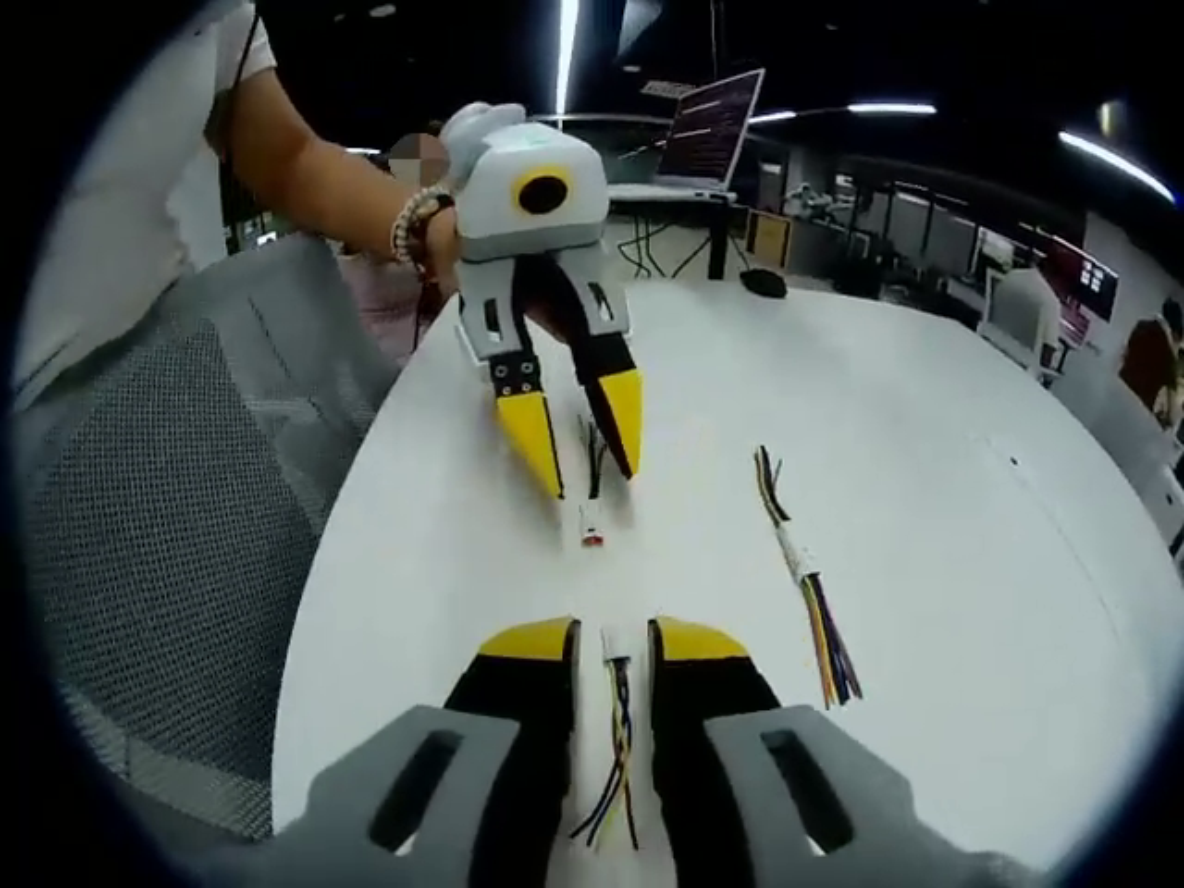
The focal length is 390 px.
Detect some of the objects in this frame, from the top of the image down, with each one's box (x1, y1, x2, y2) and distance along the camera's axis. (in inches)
laptop: [609, 68, 764, 202]; 20.6 in
beaded bracelet: [390, 185, 453, 265]; 8.0 in
black computer mouse: [740, 268, 786, 298]; 21.8 in

